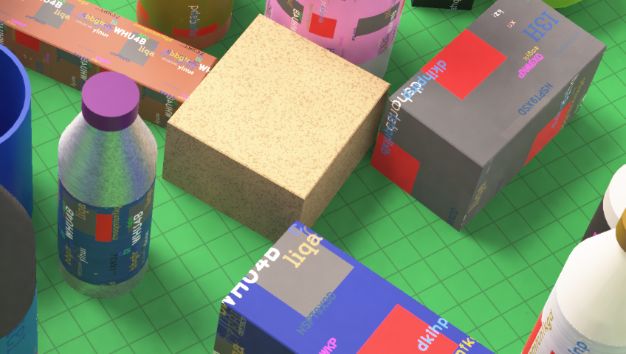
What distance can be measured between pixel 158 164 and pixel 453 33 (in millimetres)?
236

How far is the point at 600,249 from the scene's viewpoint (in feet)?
2.725

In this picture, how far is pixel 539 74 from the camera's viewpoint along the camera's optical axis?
1.003 meters

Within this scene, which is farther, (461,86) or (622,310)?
(461,86)

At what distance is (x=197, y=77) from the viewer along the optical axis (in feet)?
3.321

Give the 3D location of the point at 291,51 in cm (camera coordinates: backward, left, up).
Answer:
(-100.2, 1.3, 7.9)

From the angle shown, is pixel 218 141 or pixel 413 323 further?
pixel 218 141

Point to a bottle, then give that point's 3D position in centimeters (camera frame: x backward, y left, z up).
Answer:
(105, 189), at (-86.0, 11.1, -0.7)

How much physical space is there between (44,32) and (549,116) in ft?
1.068

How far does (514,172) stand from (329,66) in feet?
0.467

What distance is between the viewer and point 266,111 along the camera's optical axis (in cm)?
97.2

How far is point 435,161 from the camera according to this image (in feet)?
3.229

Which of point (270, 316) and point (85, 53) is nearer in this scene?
point (270, 316)

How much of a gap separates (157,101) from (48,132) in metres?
0.073

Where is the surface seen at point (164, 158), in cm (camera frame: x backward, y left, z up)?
(-99.0, 9.2, 1.1)

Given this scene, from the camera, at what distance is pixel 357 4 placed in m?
0.979

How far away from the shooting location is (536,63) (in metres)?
1.008

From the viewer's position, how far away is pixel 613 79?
1105mm
